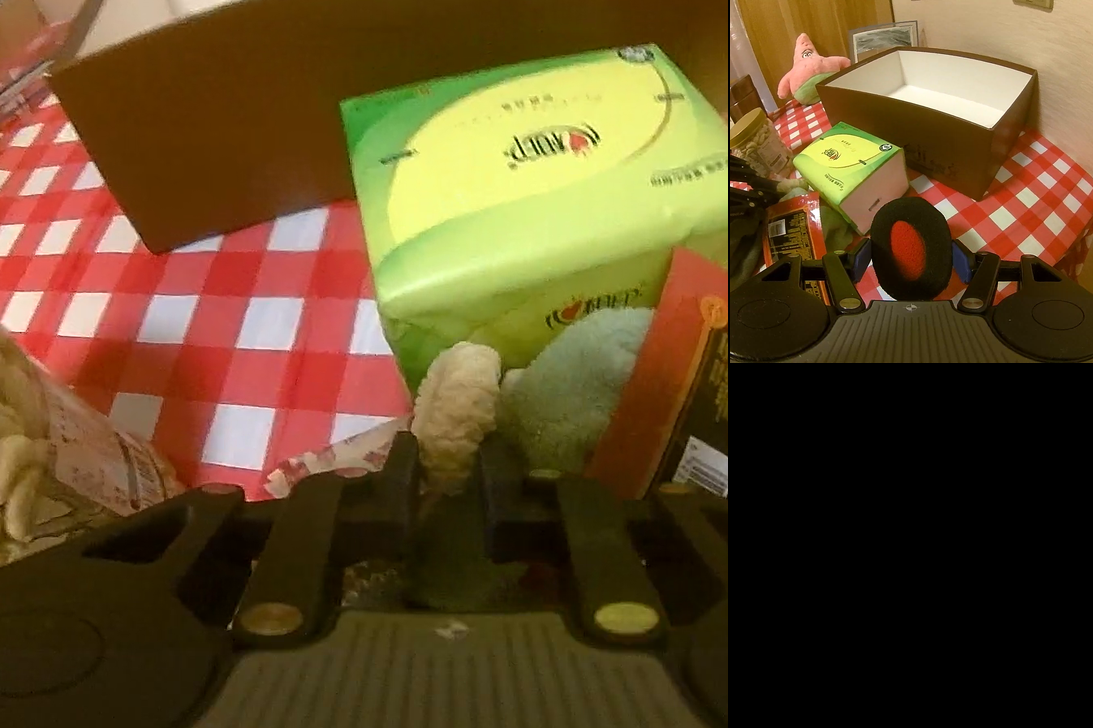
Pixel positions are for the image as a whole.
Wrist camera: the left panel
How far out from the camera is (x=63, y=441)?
157 millimetres

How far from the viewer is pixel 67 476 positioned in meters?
0.155

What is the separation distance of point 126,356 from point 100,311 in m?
0.038

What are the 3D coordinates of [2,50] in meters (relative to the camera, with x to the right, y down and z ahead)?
(-0.321, -0.249, 0.397)

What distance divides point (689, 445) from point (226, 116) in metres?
0.219

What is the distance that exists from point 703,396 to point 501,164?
3.57 inches

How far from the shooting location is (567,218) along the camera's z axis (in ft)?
0.529

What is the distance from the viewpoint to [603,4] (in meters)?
0.215

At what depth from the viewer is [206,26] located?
0.204 metres

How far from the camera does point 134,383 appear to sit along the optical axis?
26.7 centimetres

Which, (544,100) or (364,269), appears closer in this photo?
(544,100)

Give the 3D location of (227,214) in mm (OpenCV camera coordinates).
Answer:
(-69, -73, 292)

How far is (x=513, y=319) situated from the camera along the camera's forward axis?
17.9 centimetres

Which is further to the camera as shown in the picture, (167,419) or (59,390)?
(167,419)

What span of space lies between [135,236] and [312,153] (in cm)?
11.8

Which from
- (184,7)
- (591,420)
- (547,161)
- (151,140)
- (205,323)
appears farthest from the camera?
(184,7)

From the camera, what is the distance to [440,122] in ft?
0.623
